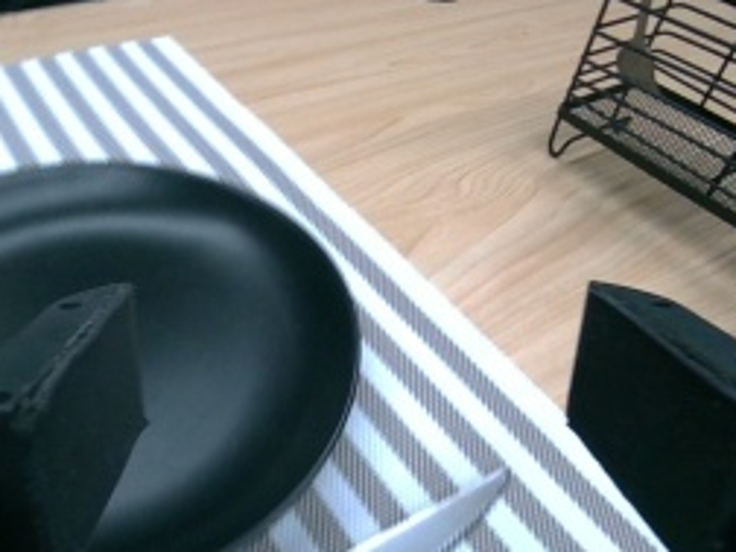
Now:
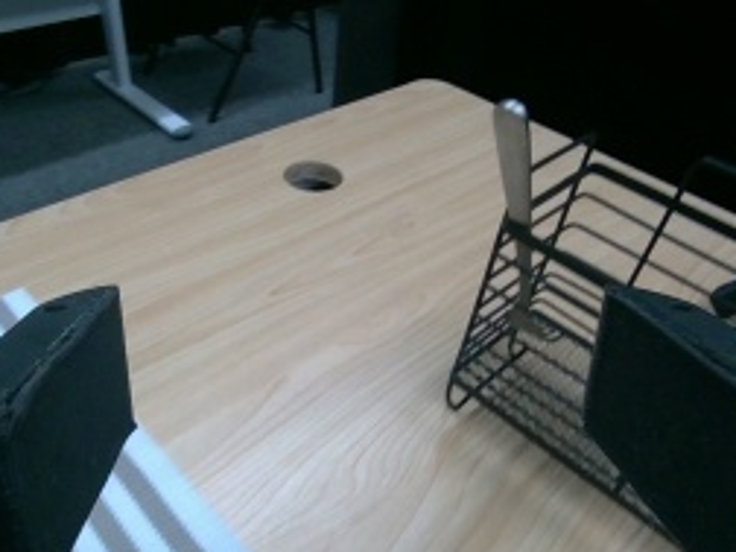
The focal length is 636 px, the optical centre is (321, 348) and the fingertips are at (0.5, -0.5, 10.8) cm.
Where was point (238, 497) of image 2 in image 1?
[356, 185]
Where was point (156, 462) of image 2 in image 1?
[284, 157]
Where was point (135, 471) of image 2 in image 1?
[264, 158]
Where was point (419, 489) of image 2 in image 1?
[517, 201]
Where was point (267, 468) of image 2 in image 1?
[381, 171]
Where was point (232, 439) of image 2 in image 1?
[351, 149]
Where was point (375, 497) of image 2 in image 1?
[477, 201]
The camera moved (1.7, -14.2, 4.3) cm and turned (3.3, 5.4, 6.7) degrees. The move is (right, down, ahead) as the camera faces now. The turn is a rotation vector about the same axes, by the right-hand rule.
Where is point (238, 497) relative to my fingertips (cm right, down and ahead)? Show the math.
Same point in image 1: (356, 185)
Lens distortion: small
With the camera's turn undone = (356, 185) rotated by (-3.3, -5.4, -6.7) degrees = (279, 224)
Shift in y = 224 - 497 = -273 px
Pixels from centre = 224 - 348 = -124 px
Depth = (focal length * move down - pixels from centre * move ahead) / shift = (636 * (-14.2) - (-124) * 4.3) / (-273) = (-9031.2 - (-533.2)) / (-273) = -8498 / (-273) = 31.1 cm
Right of the camera = (x - centre x) * depth / focal length = (238 - 321) * 31.1 / 636 = -4.1 cm
Down from the camera = (y - centre y) * depth / focal length = (497 - 348) * 31.1 / 636 = 7.3 cm
Offset = (right, down, depth) - fingertips = (-4.1, 7.3, 31.1) - (0.5, -0.5, 10.8) = (-4.6, 7.8, 20.3) cm
Between the fingers? no
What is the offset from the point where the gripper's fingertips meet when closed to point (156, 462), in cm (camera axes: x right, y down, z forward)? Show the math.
Same point in image 1: (284, 157)
Lens distortion: small
With the camera's turn undone = (284, 157) rotated by (-3.3, -5.4, -6.7) degrees = (205, 203)
Shift in y = 203 - 462 = -259 px
Pixels from centre = 203 - 348 = -145 px
Depth = (focal length * move down - pixels from centre * move ahead) / shift = (636 * (-14.2) - (-145) * 4.3) / (-259) = (-9031.2 - (-623.5)) / (-259) = -8407.7 / (-259) = 32.5 cm
Right of the camera = (x - centre x) * depth / focal length = (156 - 321) * 32.5 / 636 = -8.4 cm
Down from the camera = (y - centre y) * depth / focal length = (462 - 348) * 32.5 / 636 = 5.8 cm
Offset = (right, down, depth) - fingertips = (-8.4, 5.8, 32.5) - (0.5, -0.5, 10.8) = (-8.9, 6.3, 21.7) cm
Between the fingers? no
